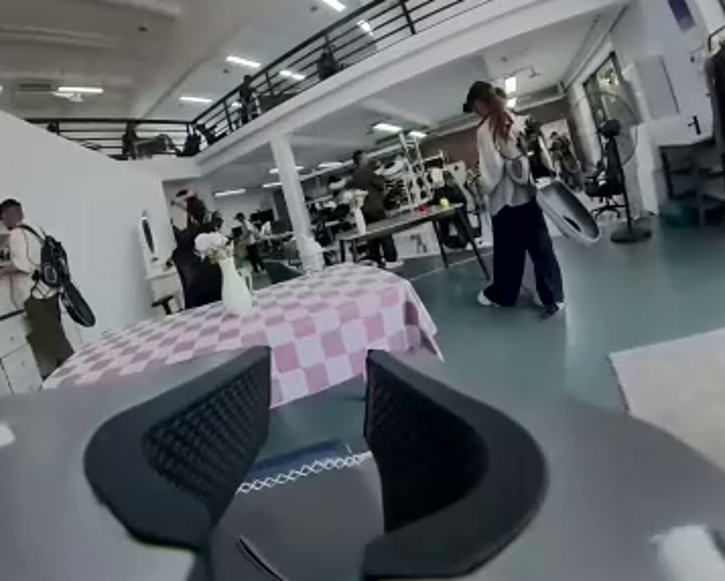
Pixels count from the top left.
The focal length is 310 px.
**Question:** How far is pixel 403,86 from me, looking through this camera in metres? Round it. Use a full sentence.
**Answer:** As far as I can tell, pixel 403,86 is 3.5 m from the camera.

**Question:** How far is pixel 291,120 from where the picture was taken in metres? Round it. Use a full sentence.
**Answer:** From the lens, pixel 291,120 is about 4.0 m away.

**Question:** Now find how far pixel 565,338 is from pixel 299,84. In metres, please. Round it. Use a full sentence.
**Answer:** The actual distance between pixel 299,84 and pixel 565,338 is close to 4.5 m.

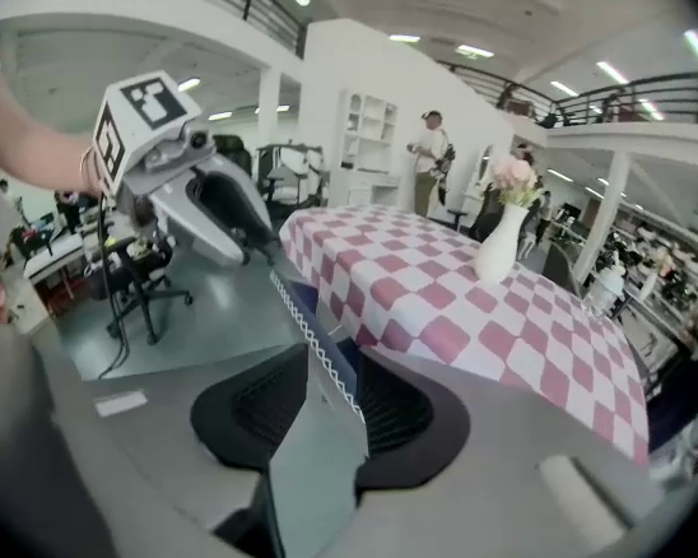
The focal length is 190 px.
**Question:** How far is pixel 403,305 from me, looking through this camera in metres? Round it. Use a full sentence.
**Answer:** As far as I can tell, pixel 403,305 is 0.4 m from the camera.

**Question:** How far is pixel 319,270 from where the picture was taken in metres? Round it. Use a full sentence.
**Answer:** From the lens, pixel 319,270 is about 0.6 m away.

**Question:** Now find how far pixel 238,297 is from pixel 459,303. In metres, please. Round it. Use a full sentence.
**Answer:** The actual distance between pixel 459,303 and pixel 238,297 is close to 1.4 m.

